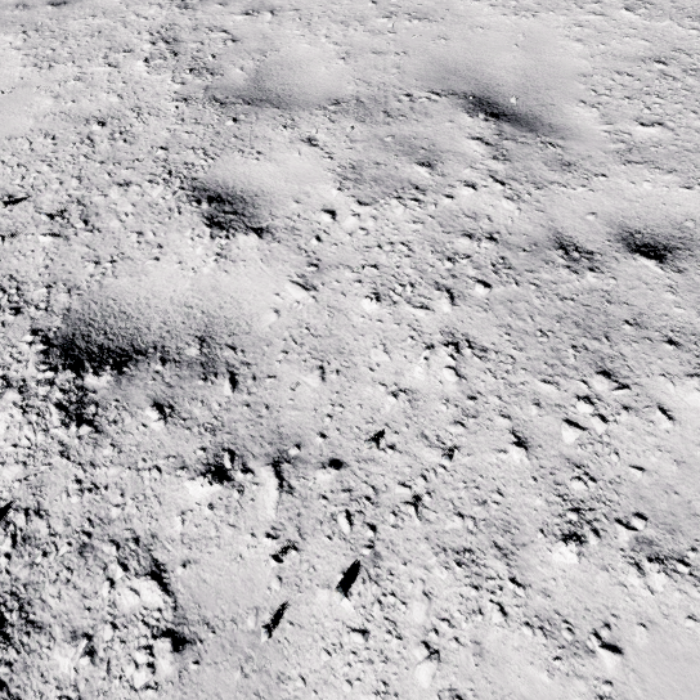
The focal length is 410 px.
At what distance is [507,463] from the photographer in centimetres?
158

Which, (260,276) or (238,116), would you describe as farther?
(238,116)

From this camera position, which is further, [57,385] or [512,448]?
[57,385]

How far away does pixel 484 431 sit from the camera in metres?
1.64

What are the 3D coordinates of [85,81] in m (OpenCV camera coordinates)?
(-2.10, -2.15, 3.21)

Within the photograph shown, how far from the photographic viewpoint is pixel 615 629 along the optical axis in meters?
1.33

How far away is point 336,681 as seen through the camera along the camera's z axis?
1.30 meters

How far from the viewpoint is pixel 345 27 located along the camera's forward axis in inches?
136

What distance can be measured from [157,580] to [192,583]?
122mm

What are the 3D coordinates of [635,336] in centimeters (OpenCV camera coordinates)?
(127, -7, 182)

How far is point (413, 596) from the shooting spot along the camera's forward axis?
1396 mm

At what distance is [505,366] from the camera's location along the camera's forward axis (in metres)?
1.78

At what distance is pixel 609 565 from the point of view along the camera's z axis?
1.41 m

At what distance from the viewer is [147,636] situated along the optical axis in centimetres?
138

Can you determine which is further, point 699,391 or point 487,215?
point 487,215

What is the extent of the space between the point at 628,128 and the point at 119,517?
3.50 meters

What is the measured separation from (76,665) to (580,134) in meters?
3.54

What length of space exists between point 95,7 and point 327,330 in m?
4.62

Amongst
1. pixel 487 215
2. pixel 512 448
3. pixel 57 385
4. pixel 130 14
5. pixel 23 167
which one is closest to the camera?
pixel 512 448

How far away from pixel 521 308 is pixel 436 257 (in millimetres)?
490

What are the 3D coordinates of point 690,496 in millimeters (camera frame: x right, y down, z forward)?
(1230, 522, 1496)

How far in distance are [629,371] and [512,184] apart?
49.0 inches

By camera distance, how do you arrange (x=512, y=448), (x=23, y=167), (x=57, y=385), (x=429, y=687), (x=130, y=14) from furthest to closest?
(x=130, y=14) > (x=23, y=167) > (x=57, y=385) > (x=512, y=448) > (x=429, y=687)
